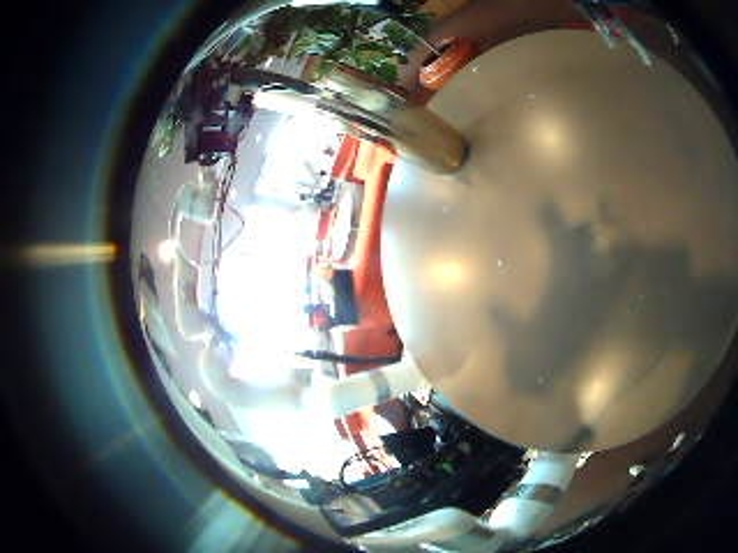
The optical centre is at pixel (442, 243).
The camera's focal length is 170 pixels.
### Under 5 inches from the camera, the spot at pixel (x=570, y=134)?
nope

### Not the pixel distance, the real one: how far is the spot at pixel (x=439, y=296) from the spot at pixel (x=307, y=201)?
219.0 inches

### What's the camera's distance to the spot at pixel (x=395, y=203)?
20.0 inches

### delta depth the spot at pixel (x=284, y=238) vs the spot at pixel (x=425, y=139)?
132.3 inches

